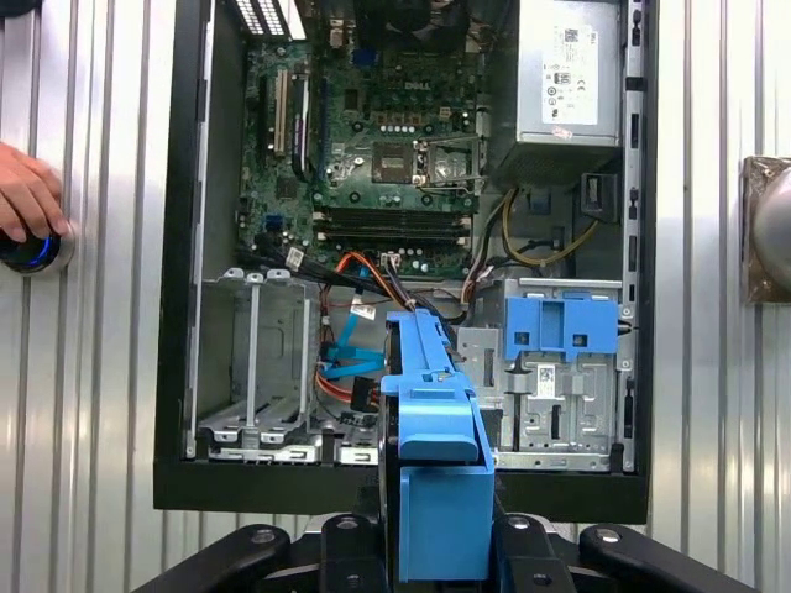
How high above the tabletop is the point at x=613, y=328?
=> Its height is 175 millimeters.
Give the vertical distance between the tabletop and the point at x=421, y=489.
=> It's 421 millimeters up.
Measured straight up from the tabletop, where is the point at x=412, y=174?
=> It's 24 millimeters up.
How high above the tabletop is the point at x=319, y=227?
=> It's 36 millimeters up.
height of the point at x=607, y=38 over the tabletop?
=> Its height is 162 millimeters.
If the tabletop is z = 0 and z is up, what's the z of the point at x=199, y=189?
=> Its height is 172 millimeters.
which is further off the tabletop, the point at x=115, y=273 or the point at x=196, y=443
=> It's the point at x=196, y=443.
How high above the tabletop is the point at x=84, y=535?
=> Its height is 0 millimeters.
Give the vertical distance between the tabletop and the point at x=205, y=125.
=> Its height is 172 millimeters.
